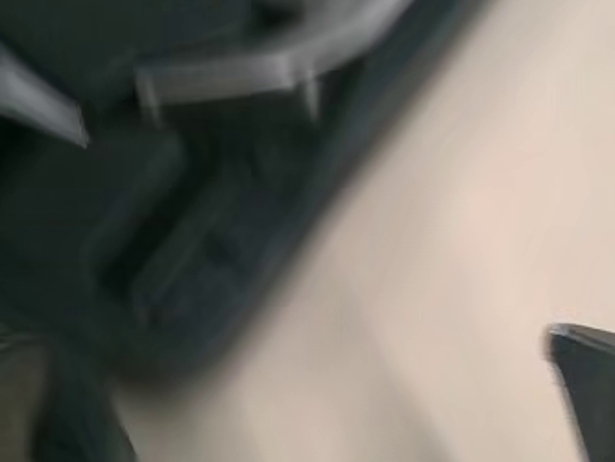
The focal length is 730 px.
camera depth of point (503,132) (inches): 8
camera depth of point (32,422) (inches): 4
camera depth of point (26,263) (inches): 6
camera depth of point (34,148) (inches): 7
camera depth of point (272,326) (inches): 7
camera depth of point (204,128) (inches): 7
